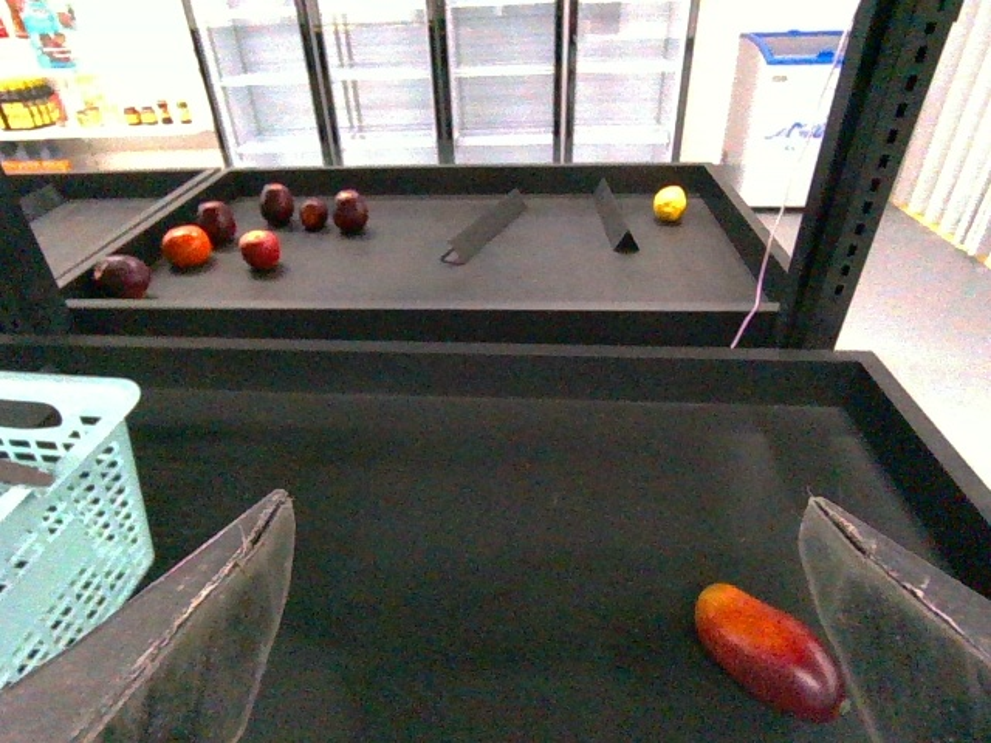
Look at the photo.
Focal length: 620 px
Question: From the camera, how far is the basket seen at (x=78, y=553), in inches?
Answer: Its depth is about 19.9 inches.

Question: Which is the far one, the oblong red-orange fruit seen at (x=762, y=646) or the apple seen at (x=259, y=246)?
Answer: The apple.

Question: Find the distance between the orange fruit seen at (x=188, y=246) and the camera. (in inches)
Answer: Close to 46.8 inches.

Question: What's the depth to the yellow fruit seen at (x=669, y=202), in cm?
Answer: Estimated at 127.1 centimetres.

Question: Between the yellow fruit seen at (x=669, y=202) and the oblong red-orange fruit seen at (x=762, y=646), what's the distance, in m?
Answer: I'd say 0.998 metres.

